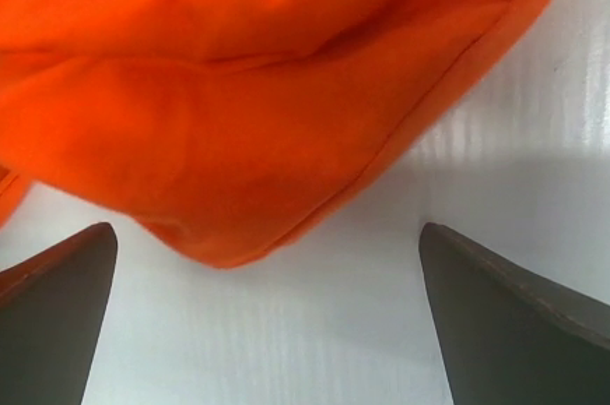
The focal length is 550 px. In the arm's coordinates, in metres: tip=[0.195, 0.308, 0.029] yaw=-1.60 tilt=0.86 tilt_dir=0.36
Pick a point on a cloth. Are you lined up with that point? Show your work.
Cloth: pixel (202, 34)
Where the gripper would land, going straight down: (281, 236)
Offset right in the image ≈ -0.017 m
Offset up in the image ≈ 0.058 m
Image right, in the arm's axes = (cos(yaw), sin(yaw)) = (cos(-1.60), sin(-1.60)) = (-0.029, -1.000)
Image up, in the arm's axes = (-sin(yaw), cos(yaw)) = (1.000, -0.029)
Move = offset right × image right + offset up × image up = -0.017 × (-0.029, -1.000) + 0.058 × (1.000, -0.029) = (0.058, 0.015) m
Target = tip + move = (0.195, 0.308) + (0.058, 0.015) = (0.253, 0.323) m
Distance to move = √(0.058² + 0.015²) = 0.060 m
Lined up (within 0.02 m)? 0.060 ≥ 0.02, so no
